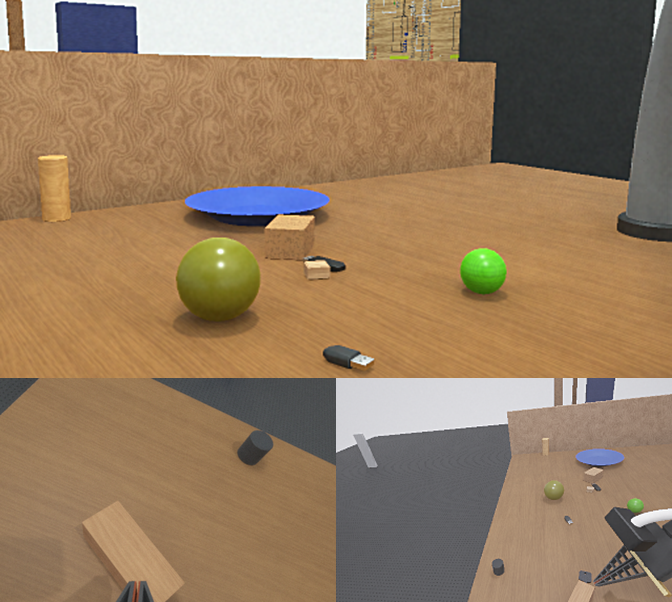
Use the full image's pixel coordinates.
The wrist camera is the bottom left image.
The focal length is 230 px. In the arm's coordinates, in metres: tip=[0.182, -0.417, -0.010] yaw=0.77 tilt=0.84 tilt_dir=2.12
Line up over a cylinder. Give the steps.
Cylinder: at (255, 447)
Going straight down, the gripper lands at: (124, 601)
Gap right in the image ≈ 0.122 m
Gap up in the image ≈ 0.146 m
Image right, in the arm's axes = (cos(yaw), sin(yaw)) = (cos(0.77), sin(0.77)) = (0.718, 0.696)
Image up, in the arm's axes = (-sin(yaw), cos(yaw)) = (-0.696, 0.718)
Move = gap right × image right + gap up × image up = 0.122 × (0.718, 0.696) + 0.146 × (-0.696, 0.718) = (-0.014, 0.190) m
Target = tip + move = (0.182, -0.417) + (-0.014, 0.190) = (0.168, -0.227) m
Distance to move = √((-0.014)² + 0.190²) = 0.191 m
Lined up already (within 0.02 m)? 0.191 ≥ 0.02, so no
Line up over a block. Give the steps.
Block: at (130, 552)
Going straight down, the gripper lands at: (124, 601)
Gap right in the image ≈ -0.001 m
Gap up in the image ≈ 0.028 m
Image right, in the arm's axes = (cos(yaw), sin(yaw)) = (cos(0.77), sin(0.77)) = (0.718, 0.696)
Image up, in the arm's axes = (-sin(yaw), cos(yaw)) = (-0.696, 0.718)
Move = gap right × image right + gap up × image up = -0.001 × (0.718, 0.696) + 0.028 × (-0.696, 0.718) = (-0.020, 0.019) m
Target = tip + move = (0.182, -0.417) + (-0.020, 0.019) = (0.162, -0.398) m
Distance to move = √((-0.020)² + 0.019²) = 0.028 m
Lined up already (within 0.02 m)? 0.028 ≥ 0.02, so no
